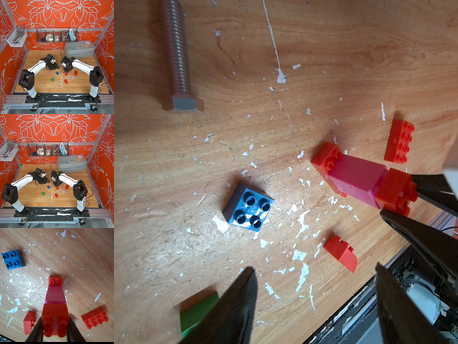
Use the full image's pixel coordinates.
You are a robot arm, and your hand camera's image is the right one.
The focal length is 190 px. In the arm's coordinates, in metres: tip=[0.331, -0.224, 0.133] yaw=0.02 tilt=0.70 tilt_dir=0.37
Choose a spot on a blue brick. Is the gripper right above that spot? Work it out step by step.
Blue brick: pixel (247, 207)
Where the gripper would land: (244, 207)
Error right in the picture ≈ 0.003 m
Error up in the picture ≈ -0.002 m
Picture right, in the arm's axes = (cos(yaw), sin(yaw)) = (cos(0.02), sin(0.02)) = (1.000, 0.020)
Picture up, in the arm's axes = (-sin(yaw), cos(yaw)) = (-0.020, 1.000)
Move = error right × picture right + error up × picture up = 0.003 × (1.000, 0.020) + (-0.002) × (-0.020, 1.000) = (0.003, -0.002) m
Target = tip + move = (0.331, -0.224) + (0.003, -0.002) = (0.334, -0.226) m
Length of the move = √(0.003² + (-0.002)²) = 0.004 m
Lined up (within 0.02 m)? 0.004 < 0.02, so yes
